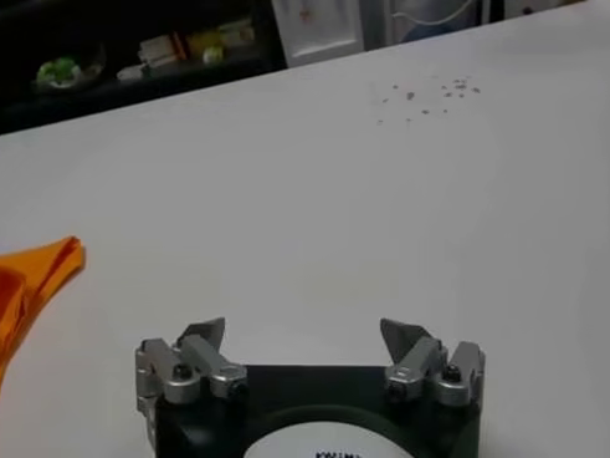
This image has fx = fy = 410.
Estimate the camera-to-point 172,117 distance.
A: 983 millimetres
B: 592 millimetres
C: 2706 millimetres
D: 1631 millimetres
B: 592 millimetres
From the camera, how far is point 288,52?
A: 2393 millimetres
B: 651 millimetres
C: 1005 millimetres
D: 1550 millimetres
D: 1550 millimetres
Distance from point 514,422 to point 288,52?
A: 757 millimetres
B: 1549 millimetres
B: 1549 millimetres
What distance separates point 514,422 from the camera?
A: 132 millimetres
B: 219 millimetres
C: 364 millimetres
B: 219 millimetres
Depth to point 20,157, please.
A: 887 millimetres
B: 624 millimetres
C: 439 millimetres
B: 624 millimetres
